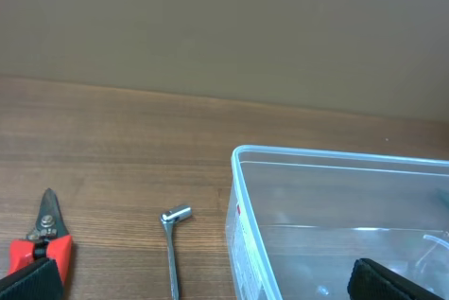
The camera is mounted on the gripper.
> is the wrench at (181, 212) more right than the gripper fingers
nope
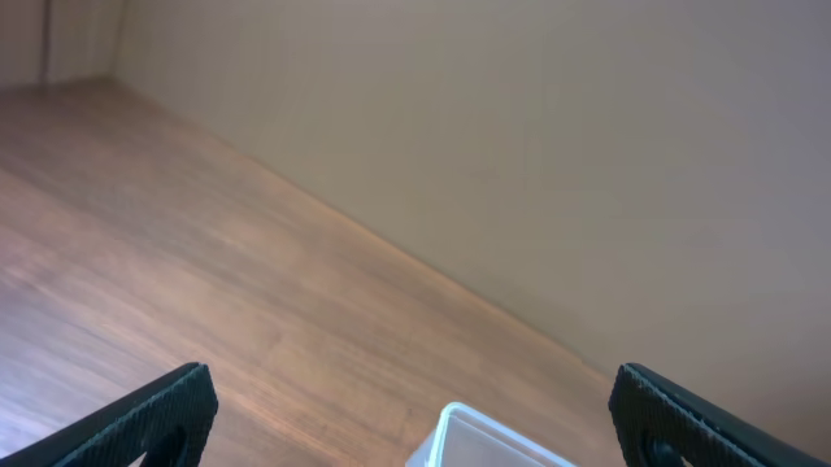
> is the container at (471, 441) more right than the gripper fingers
yep
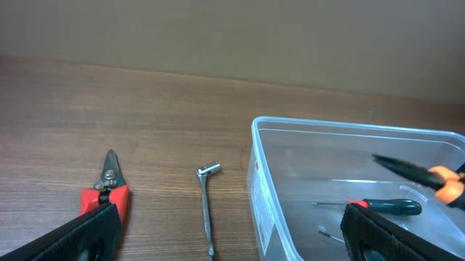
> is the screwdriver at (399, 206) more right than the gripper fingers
yep
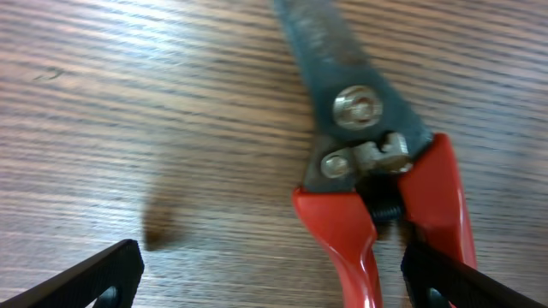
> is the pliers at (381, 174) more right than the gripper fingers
yep
